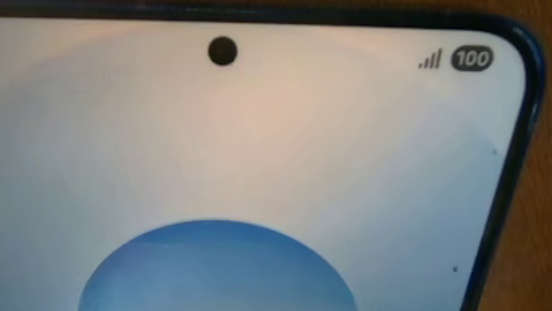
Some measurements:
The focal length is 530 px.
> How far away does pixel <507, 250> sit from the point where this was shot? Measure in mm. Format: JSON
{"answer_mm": 190}
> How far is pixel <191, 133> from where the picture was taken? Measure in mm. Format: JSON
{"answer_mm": 65}
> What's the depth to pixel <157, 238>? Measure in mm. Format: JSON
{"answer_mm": 69}
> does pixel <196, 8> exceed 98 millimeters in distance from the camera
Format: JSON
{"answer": false}
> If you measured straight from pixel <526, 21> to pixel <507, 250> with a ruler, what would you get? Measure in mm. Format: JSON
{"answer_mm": 81}
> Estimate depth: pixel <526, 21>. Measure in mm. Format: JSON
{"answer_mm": 150}
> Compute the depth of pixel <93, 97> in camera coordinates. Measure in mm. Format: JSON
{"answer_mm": 62}
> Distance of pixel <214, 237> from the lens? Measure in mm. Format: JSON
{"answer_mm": 70}
